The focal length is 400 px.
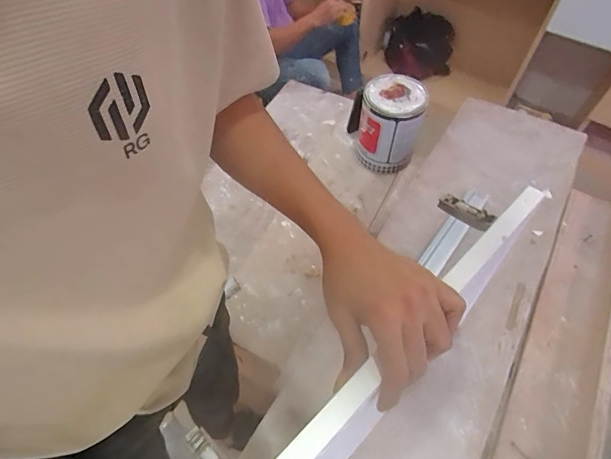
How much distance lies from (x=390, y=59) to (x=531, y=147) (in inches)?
66.42

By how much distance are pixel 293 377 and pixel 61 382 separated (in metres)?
0.415

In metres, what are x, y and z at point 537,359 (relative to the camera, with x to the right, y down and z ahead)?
(0.405, 0.227, 0.695)

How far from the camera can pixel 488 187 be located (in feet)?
2.968

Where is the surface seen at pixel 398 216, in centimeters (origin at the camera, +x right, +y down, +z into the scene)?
(21.5, -3.1, 91.7)

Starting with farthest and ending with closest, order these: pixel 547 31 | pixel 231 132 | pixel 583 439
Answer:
pixel 547 31 → pixel 583 439 → pixel 231 132

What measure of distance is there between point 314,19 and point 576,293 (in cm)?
147.3

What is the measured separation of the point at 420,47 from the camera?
232.5cm

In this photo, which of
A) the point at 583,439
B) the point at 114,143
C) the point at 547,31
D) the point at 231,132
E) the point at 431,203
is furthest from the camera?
the point at 547,31

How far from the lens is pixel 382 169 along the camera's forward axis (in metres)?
1.142

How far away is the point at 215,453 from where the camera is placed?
0.318 metres

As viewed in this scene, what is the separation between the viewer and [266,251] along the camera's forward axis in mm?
1000

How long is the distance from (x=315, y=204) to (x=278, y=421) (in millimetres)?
409

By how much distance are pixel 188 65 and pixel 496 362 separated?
2.177 ft

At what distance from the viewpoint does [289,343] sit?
841mm

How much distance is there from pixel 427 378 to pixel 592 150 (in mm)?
2152

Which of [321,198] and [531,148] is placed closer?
[321,198]

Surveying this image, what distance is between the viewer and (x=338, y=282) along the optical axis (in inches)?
13.96

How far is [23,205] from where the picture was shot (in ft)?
0.740

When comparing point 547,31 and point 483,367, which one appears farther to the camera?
point 547,31

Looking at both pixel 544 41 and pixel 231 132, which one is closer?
pixel 231 132

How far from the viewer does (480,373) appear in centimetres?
68.0

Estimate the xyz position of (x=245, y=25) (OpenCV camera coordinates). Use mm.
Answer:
(-57, -192, 374)
